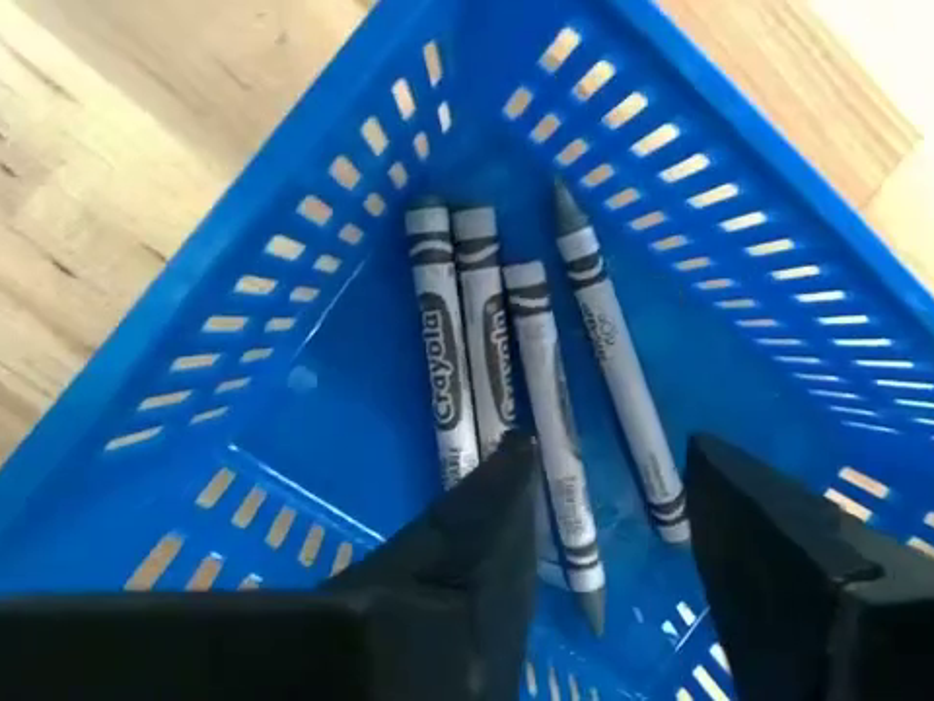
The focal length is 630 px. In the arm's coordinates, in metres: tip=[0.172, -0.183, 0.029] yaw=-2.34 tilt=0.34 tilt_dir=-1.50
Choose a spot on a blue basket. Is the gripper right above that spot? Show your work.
Blue basket: pixel (814, 332)
Going straight down, the gripper lands at: (577, 418)
Offset right in the picture: about 0.046 m
Offset up in the picture: about 0.020 m
Picture right, in the arm's axes = (cos(yaw), sin(yaw)) = (cos(-2.34), sin(-2.34)) = (-0.696, -0.718)
Picture up, in the arm's axes = (-sin(yaw), cos(yaw)) = (0.718, -0.696)
Move = offset right * picture right + offset up * picture up = 0.046 * (-0.696, -0.718) + 0.020 * (0.718, -0.696) = (-0.018, -0.047) m
New position = tip + move = (0.172, -0.183) + (-0.018, -0.047) = (0.154, -0.230) m
Length of the move = sqrt((-0.018)^2 + (-0.047)^2) = 0.050 m
Lined up (within 0.02 m)? 0.050 >= 0.02, so no
